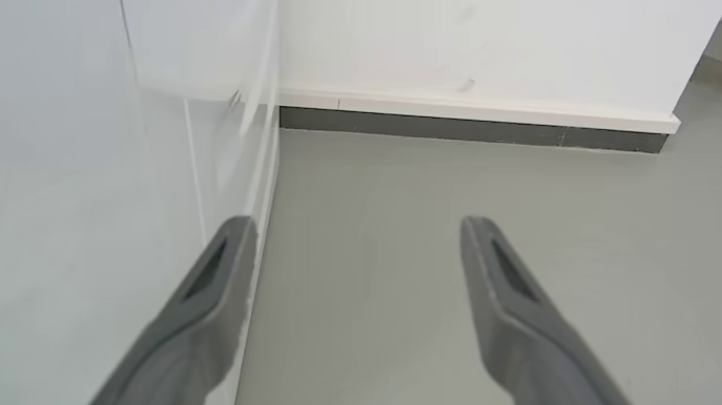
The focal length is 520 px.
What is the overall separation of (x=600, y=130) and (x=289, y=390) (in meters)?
0.694

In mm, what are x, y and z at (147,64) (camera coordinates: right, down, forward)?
(-87, -56, 207)

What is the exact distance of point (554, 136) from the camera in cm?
91.7

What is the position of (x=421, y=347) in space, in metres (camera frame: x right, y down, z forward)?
(0.070, 0.168, 0.597)

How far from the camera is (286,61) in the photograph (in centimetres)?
85.0

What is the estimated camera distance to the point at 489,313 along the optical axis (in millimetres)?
90

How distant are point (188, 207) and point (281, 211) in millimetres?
471

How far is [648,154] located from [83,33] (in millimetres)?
988

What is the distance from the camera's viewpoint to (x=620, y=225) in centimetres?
79.3

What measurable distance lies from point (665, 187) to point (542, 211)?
0.250 m

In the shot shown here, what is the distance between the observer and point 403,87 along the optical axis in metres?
0.872

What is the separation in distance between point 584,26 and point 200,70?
2.281 ft

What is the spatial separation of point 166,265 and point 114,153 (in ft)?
0.238

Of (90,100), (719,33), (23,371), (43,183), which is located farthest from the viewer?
(719,33)

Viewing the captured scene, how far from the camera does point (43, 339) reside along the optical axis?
1.008 feet

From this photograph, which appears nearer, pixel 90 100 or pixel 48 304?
pixel 90 100

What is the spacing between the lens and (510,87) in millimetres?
866

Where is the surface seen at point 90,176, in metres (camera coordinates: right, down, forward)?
(-0.120, -0.012, 0.225)

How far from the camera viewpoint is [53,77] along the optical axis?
194 millimetres

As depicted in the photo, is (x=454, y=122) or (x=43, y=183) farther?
(x=454, y=122)

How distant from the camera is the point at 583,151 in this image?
935 millimetres

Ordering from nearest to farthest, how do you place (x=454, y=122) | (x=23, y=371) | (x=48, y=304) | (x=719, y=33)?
(x=48, y=304), (x=23, y=371), (x=454, y=122), (x=719, y=33)

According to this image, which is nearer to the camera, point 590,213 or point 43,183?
point 43,183
